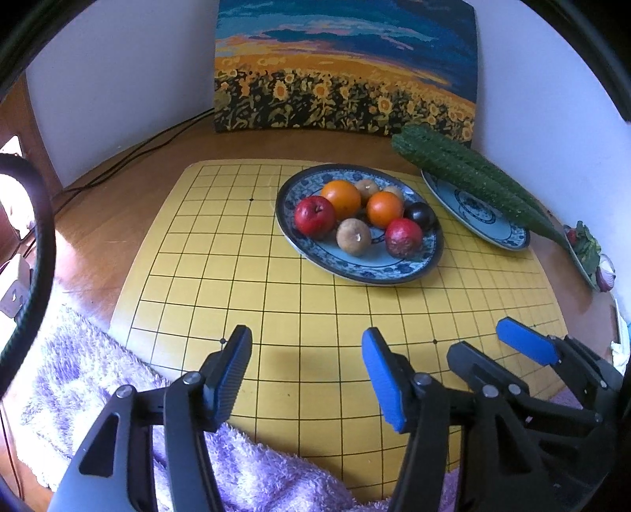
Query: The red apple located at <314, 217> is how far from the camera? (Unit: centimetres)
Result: 16.1 cm.
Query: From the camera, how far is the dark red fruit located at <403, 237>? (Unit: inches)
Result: 6.4 in from the camera.
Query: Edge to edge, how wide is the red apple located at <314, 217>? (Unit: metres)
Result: Just about 0.030 m.
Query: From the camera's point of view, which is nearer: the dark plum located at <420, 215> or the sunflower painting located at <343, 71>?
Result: the dark plum
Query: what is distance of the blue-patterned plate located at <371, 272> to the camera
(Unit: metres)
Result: It's about 0.168 m away.
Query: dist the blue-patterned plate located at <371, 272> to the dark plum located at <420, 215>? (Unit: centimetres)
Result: Roughly 7.2 cm.
